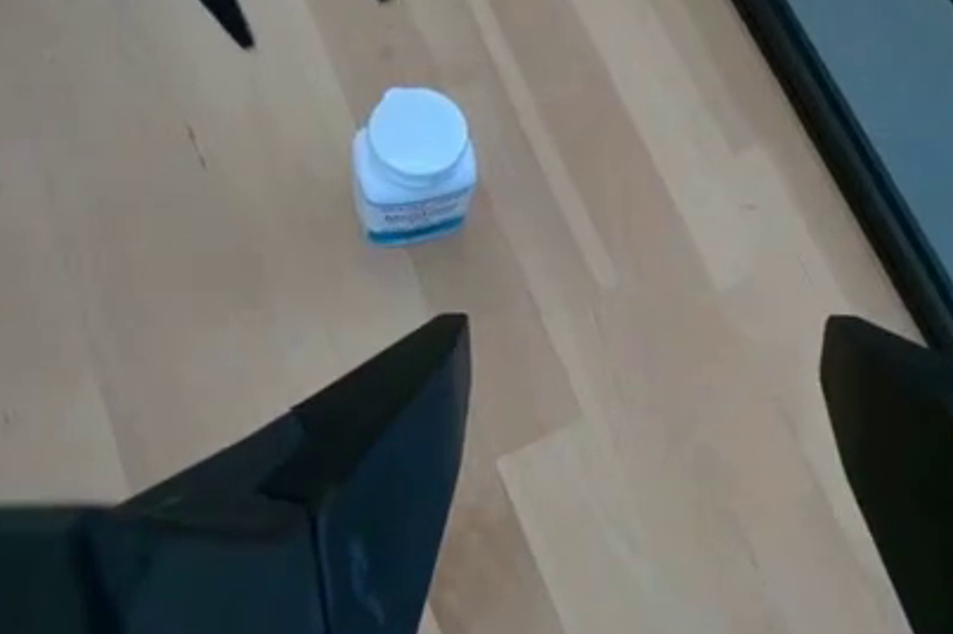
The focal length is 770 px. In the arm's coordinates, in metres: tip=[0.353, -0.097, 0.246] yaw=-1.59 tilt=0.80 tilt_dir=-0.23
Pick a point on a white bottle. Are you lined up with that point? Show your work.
White bottle: pixel (415, 152)
Where the gripper would land, going straight down: (472, 490)
Gap right in the picture ~ -0.038 m
Gap up in the picture ~ 0.119 m
Picture right, in the arm's axes = (cos(yaw), sin(yaw)) = (cos(-1.59), sin(-1.59)) = (-0.019, -1.000)
Picture up, in the arm's axes = (-sin(yaw), cos(yaw)) = (1.000, -0.019)
Move = gap right * picture right + gap up * picture up = -0.038 * (-0.019, -1.000) + 0.119 * (1.000, -0.019) = (0.120, 0.036) m
Goal = tip + move = (0.353, -0.097) + (0.120, 0.036) = (0.473, -0.061) m
Distance to move = sqrt(0.120**2 + 0.036**2) = 0.125 m
Lined up (within 0.02 m)? 0.125 >= 0.02, so no
